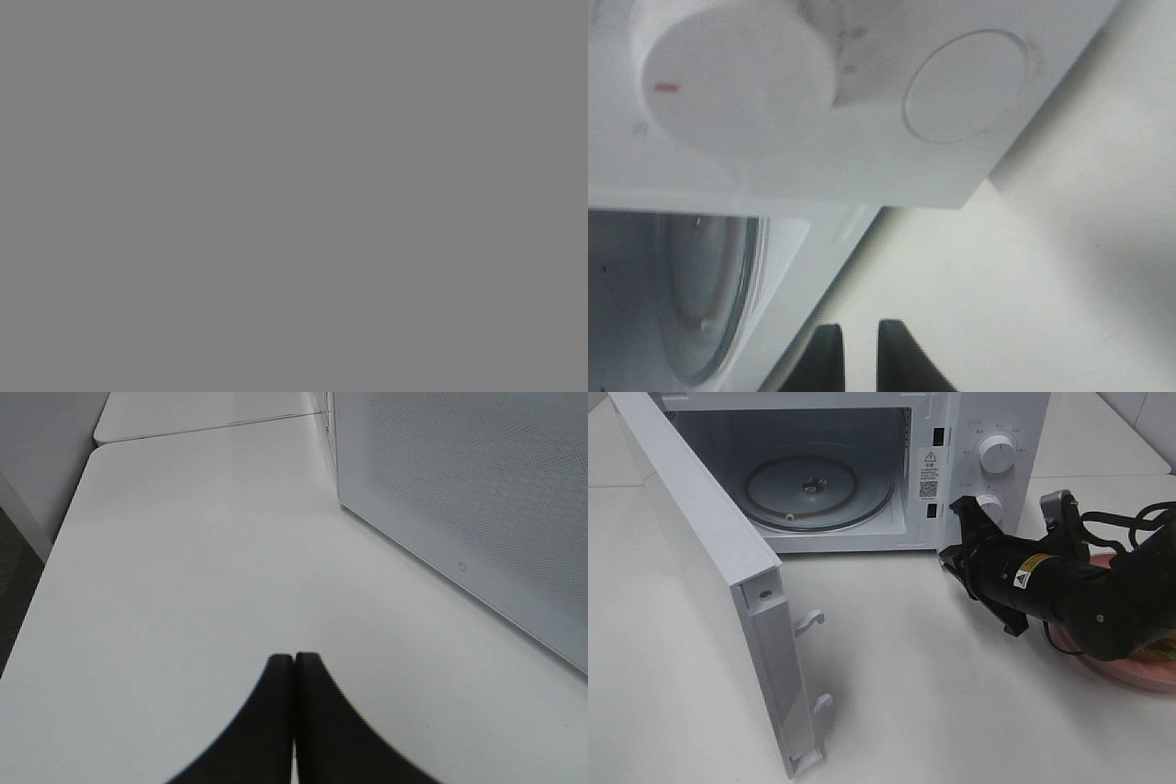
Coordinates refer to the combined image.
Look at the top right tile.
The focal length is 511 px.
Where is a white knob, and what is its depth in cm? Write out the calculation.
Location: (735, 68)
Edges: (642, 79), (835, 79)
Size in pixels = 835 - 642 = 193 px
True size ≈ 3.4 cm
Depth = focal length · true size / size in pixels = 511 · 3.4 / 193 = 9.0 cm
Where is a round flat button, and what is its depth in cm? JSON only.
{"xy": [965, 84], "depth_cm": 13.1}
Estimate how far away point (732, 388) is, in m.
0.311
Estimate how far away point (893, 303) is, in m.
0.231
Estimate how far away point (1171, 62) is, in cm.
13.5
